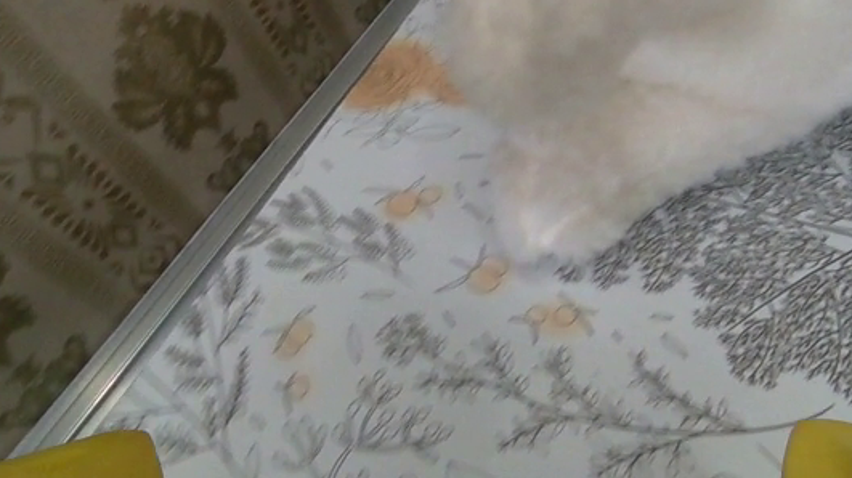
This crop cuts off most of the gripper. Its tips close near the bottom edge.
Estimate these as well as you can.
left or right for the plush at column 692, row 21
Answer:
right
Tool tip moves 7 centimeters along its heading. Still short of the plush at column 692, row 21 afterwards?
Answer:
Yes.
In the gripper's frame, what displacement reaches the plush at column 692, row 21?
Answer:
5.4 centimeters to the right, 5.2 centimeters up, 8.5 centimeters forward.
